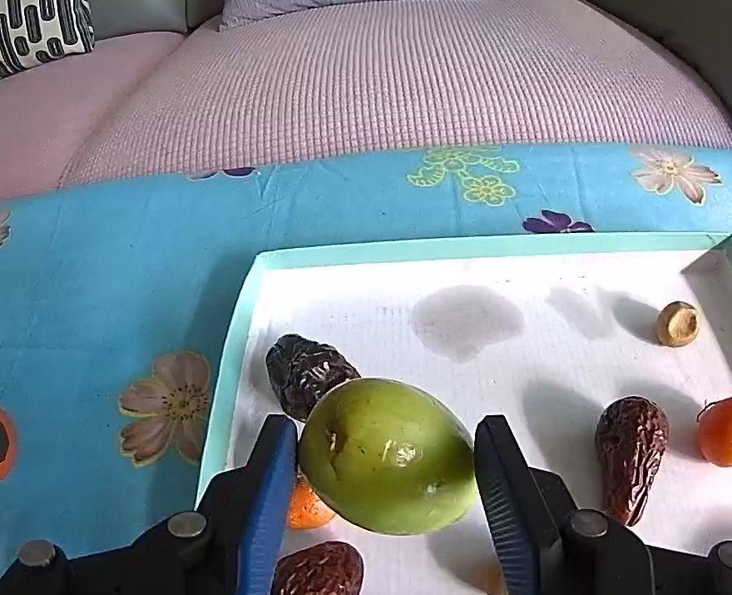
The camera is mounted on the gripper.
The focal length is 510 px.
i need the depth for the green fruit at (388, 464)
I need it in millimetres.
about 109 mm

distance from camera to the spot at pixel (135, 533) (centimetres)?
about 20.7 cm

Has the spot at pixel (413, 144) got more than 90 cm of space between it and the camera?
no

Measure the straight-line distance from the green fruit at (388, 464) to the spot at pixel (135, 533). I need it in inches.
about 6.7 in

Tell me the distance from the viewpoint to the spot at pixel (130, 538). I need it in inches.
about 8.1 in

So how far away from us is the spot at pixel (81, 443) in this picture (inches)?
about 9.6 in

